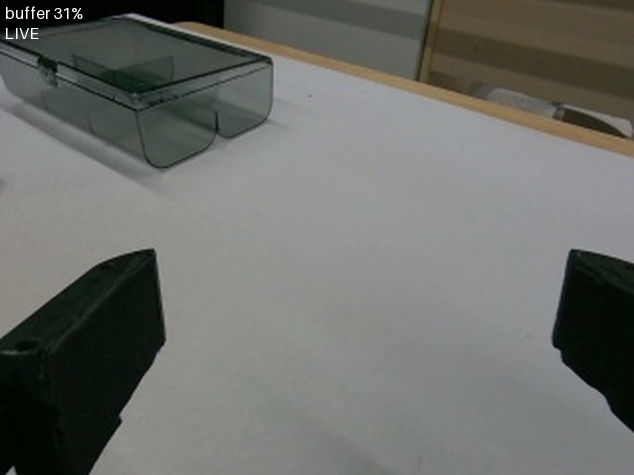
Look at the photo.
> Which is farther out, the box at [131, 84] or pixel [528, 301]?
The box at [131, 84] lies farther out.
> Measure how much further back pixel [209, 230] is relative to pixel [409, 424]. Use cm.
8.1 cm.
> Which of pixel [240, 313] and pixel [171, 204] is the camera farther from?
That's pixel [171, 204].
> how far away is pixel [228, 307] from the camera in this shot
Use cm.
It's 19.2 cm away.
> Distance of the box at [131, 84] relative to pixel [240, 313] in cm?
Roughly 16.6 cm in a straight line.
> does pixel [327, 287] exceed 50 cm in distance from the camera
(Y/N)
N.
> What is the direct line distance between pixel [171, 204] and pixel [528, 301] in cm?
Just about 19.8 cm.
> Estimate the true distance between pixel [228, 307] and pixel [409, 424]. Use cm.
About 9.0 cm, straight-line.
